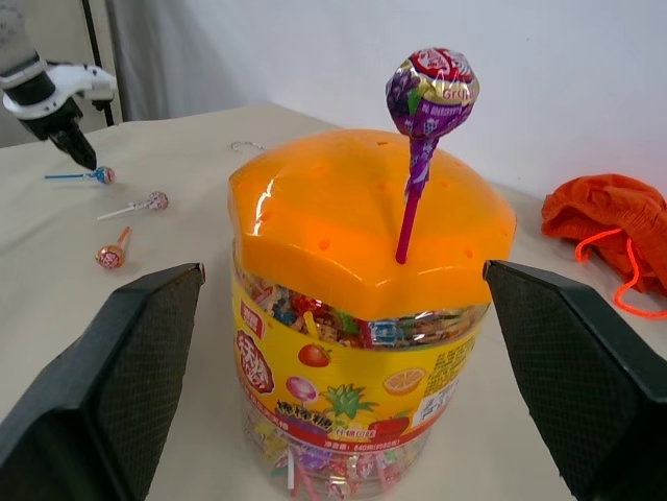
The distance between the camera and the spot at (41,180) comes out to 55.6 cm.
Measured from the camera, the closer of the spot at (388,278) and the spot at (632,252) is the spot at (388,278).
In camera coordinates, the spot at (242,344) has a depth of 22.5 cm.
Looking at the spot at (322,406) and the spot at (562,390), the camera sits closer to the spot at (562,390).
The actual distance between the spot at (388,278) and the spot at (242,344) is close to 10.7 cm.
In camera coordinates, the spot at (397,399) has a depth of 20.1 cm.
